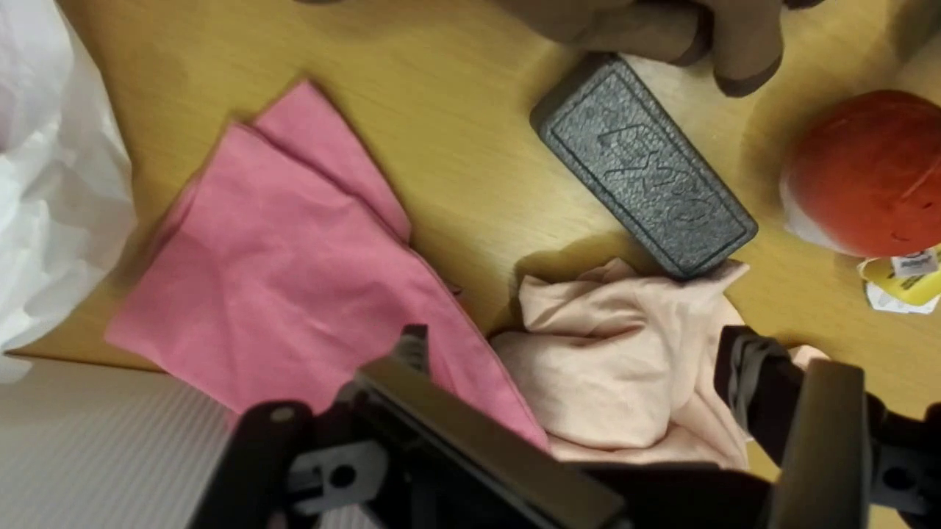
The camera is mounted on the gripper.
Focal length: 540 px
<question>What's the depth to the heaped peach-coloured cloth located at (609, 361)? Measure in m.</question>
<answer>0.299 m</answer>
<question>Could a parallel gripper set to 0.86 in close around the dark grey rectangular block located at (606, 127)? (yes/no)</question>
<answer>no</answer>
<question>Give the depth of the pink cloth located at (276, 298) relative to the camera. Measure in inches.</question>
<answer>11.7 in</answer>
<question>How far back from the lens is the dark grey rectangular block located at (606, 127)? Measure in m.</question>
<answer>0.253 m</answer>
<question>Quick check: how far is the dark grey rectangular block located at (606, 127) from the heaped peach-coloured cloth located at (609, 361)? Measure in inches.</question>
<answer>5.0 in</answer>
